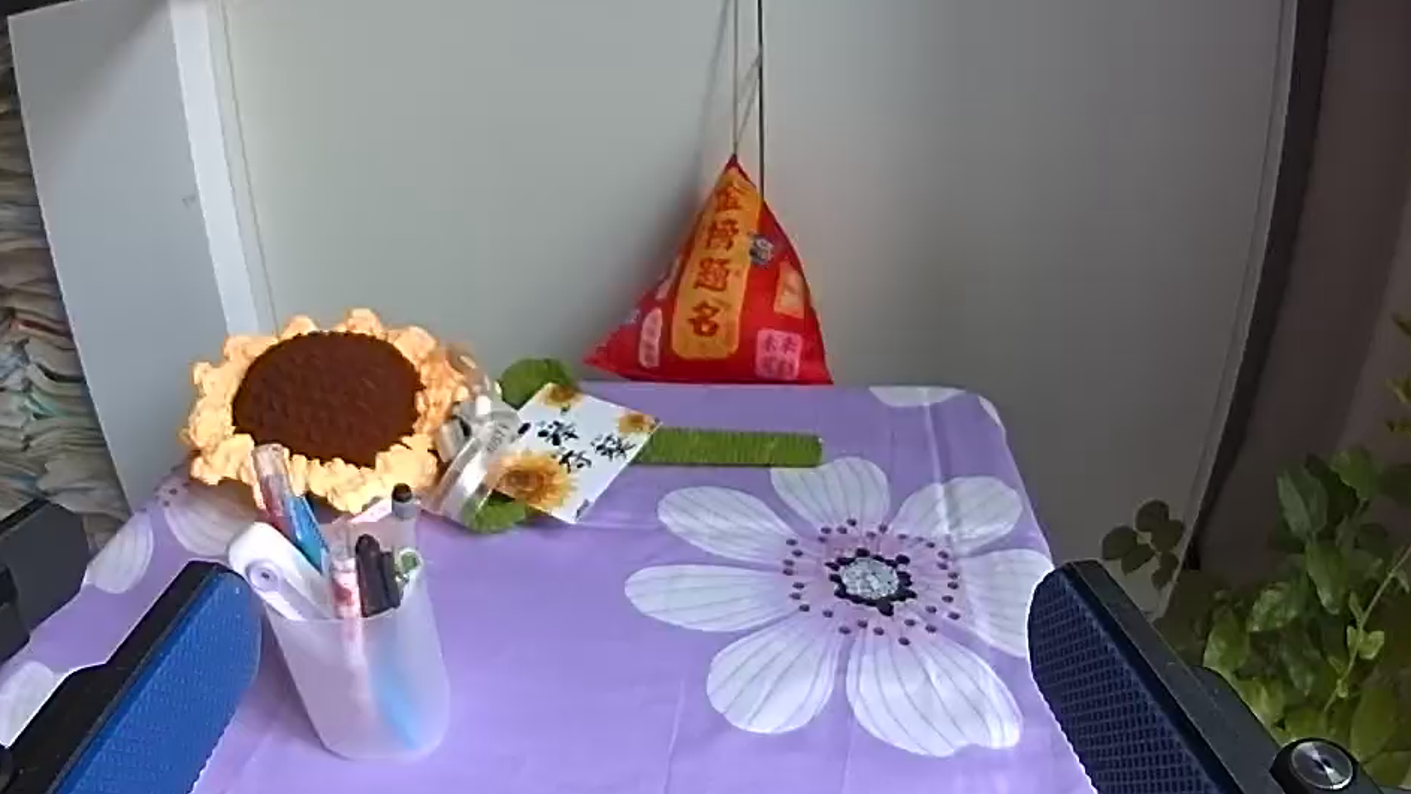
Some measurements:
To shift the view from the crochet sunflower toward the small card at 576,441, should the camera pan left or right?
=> right
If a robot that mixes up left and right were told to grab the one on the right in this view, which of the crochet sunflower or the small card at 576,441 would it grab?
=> the crochet sunflower
